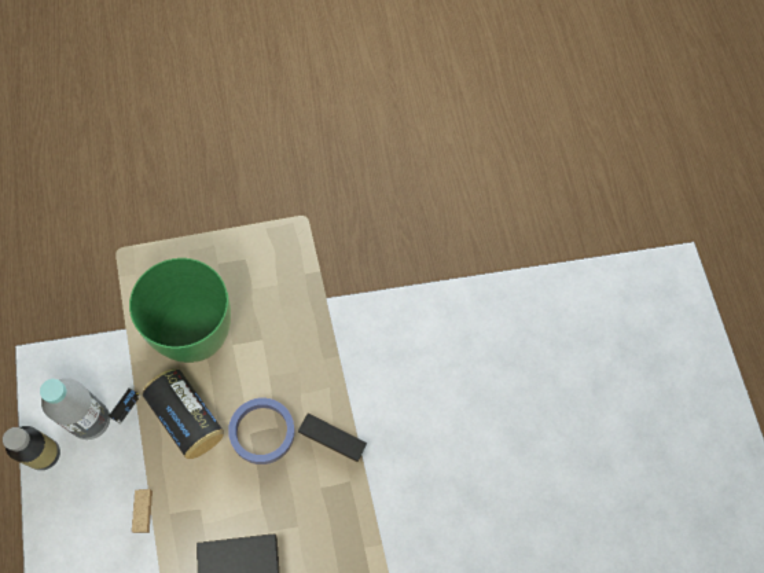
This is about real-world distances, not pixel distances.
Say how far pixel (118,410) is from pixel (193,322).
17.6 cm
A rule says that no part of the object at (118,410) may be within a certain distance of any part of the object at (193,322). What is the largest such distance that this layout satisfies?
6.7 cm
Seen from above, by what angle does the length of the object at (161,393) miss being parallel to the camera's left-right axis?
52 degrees
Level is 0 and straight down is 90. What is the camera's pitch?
67 degrees
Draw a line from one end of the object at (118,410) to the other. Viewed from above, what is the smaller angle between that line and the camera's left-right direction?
60 degrees
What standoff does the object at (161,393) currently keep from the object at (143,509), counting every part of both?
6.6 cm
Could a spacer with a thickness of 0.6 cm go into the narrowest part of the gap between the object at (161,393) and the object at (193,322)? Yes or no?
yes
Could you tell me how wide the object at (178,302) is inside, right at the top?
13.4 cm
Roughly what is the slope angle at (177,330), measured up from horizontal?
0 degrees
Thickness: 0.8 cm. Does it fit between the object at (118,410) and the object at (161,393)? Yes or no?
yes
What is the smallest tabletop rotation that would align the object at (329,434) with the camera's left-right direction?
26 degrees
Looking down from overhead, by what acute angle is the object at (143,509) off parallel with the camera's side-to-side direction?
89 degrees
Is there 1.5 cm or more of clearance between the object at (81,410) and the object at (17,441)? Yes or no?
yes
